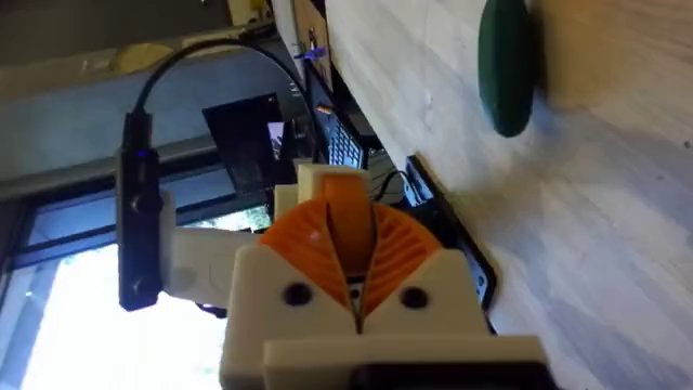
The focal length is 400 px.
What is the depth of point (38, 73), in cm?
239.5
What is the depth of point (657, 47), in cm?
17.5
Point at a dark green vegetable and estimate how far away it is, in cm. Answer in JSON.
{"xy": [506, 37], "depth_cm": 23.4}
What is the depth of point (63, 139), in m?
2.567
